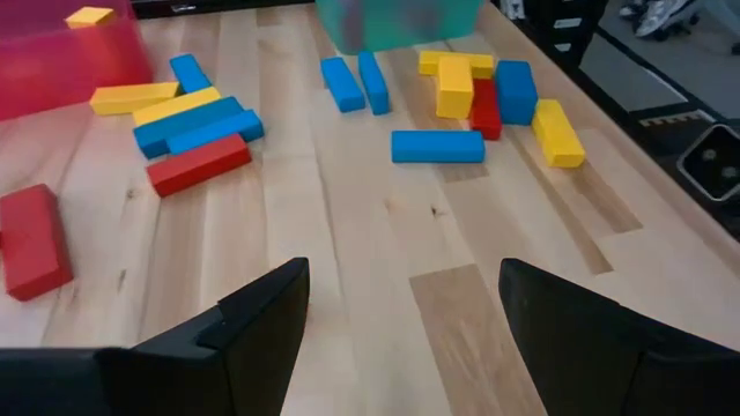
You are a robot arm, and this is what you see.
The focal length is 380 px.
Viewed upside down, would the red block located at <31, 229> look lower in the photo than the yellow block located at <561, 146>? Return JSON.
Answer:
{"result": "no"}
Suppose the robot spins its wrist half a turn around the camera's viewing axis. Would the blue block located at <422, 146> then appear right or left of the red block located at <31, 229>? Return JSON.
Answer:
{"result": "left"}
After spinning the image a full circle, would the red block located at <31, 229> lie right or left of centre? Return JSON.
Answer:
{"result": "left"}
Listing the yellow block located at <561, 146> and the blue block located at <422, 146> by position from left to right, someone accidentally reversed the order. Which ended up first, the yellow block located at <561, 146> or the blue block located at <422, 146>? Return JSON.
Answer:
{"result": "the yellow block"}
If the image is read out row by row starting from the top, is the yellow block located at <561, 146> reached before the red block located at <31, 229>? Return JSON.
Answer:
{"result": "yes"}
